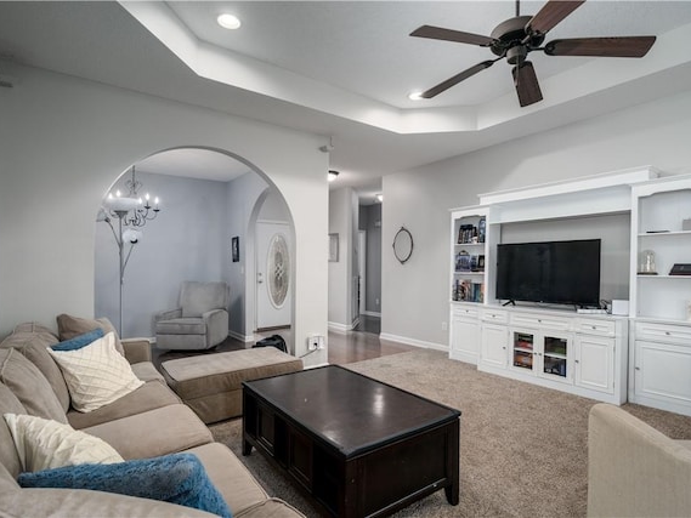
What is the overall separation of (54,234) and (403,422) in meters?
2.99

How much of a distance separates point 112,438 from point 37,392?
0.40 m

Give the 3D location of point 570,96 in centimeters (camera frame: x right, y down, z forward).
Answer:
(212, -154, 350)

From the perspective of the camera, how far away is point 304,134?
4378 mm

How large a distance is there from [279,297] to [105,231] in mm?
3072

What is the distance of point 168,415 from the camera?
2078 mm

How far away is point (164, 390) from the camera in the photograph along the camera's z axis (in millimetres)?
2539

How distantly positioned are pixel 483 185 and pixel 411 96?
5.50 ft

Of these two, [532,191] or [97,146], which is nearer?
[97,146]

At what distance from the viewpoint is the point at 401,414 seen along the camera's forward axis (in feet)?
6.61

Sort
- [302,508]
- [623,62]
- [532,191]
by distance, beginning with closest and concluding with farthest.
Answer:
1. [302,508]
2. [623,62]
3. [532,191]

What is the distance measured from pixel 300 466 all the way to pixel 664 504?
1.52m

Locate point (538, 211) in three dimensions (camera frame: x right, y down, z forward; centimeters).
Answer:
(220, -54, 424)

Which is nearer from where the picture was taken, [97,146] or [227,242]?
[97,146]

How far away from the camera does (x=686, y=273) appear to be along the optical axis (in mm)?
3050

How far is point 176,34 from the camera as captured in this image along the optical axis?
2.85 m

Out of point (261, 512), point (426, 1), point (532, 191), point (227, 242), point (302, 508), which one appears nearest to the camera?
point (261, 512)

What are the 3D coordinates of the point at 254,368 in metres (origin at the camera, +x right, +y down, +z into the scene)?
(-0.73, 0.88, 3.09)

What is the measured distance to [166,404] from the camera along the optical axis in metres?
2.29

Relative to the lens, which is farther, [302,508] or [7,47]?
[7,47]

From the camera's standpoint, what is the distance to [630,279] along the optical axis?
3349mm

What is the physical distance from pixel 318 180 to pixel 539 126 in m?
2.57

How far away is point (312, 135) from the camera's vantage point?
14.6ft
